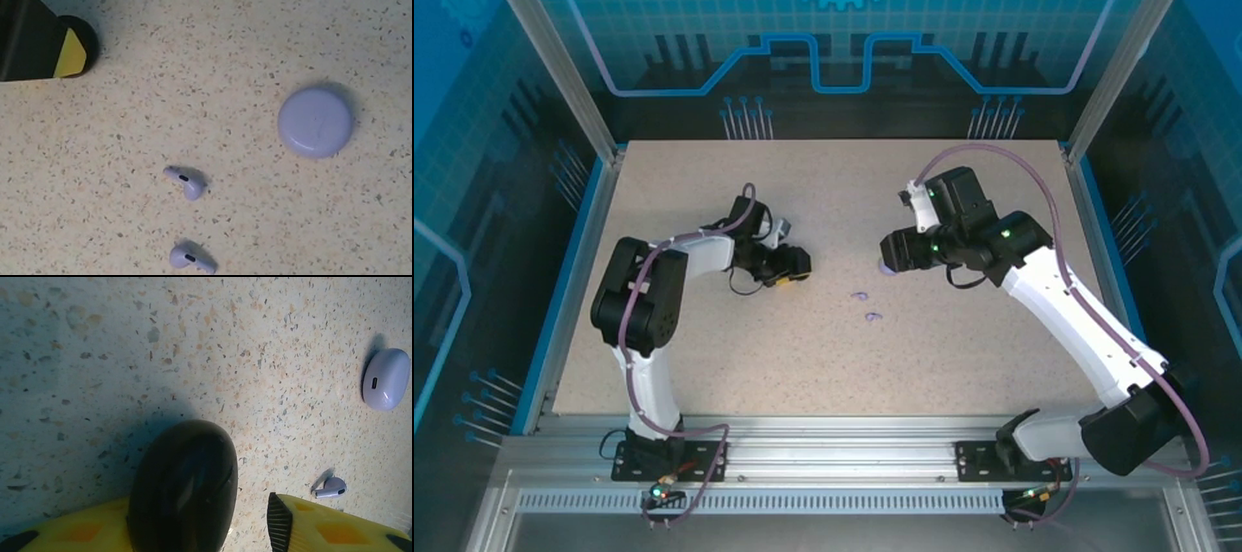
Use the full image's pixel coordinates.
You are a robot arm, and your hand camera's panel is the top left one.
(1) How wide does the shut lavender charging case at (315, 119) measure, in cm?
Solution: The shut lavender charging case at (315, 119): about 4.8 cm.
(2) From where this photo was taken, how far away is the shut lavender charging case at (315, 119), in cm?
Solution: 30.8 cm, roughly.
